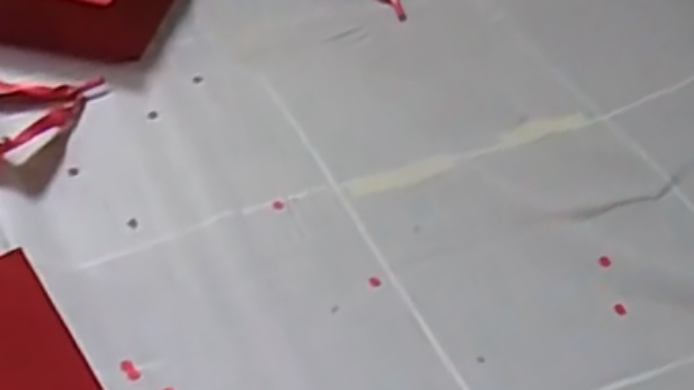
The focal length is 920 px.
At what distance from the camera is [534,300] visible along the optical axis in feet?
1.36

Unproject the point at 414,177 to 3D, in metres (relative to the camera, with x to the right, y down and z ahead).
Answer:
(0.035, -0.009, 0.471)

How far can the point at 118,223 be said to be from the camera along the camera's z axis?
434mm

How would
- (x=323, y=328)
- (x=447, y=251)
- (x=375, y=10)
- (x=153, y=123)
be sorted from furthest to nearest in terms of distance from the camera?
(x=375, y=10)
(x=153, y=123)
(x=447, y=251)
(x=323, y=328)

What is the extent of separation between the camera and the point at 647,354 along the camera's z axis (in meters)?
0.40

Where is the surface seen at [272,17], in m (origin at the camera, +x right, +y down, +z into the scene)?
(-0.048, -0.115, 0.595)

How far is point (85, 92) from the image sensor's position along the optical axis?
50.9 centimetres

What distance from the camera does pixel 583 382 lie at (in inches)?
15.08

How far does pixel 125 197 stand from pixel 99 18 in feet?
0.41

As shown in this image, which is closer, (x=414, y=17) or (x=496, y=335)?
(x=496, y=335)

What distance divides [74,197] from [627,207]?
27.5 cm

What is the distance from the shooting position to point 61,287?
1.300ft

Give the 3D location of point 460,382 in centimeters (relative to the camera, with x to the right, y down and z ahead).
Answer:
(4.7, 7.7, 37.7)

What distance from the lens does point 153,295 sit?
1.319 feet

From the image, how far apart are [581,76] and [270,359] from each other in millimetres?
287

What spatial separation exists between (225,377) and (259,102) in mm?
193

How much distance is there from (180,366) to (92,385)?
7.3 cm

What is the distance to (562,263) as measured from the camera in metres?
0.44

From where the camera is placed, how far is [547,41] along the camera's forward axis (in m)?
0.59

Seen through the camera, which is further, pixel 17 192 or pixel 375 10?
pixel 375 10

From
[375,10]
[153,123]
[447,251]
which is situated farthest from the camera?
[375,10]

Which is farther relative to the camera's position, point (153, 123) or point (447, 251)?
point (153, 123)

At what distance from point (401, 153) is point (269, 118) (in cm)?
7.8
